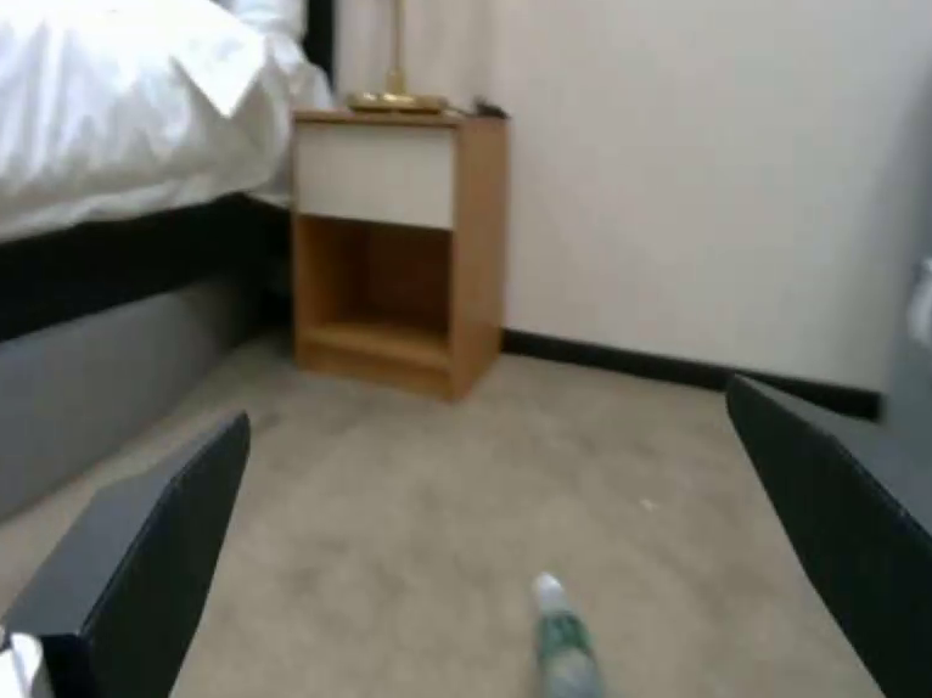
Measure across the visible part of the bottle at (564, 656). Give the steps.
True size ≈ 5.2 cm
Edge pixels: (538, 662), (591, 650)
Size in pixels = sqrt((591 - 538)^2 + (662 - 650)^2) = 54 px
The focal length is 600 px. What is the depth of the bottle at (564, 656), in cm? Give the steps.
Distance = focal length * true size / size in pixels = 600 * 5.2 / 54 = 57.8 cm
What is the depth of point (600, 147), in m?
1.351
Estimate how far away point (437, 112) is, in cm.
125.6
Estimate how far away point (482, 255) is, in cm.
131.7
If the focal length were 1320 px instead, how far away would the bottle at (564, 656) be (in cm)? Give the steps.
Distance = focal length * true size / size in pixels = 1320 * 5.2 / 54 = 127.1 cm
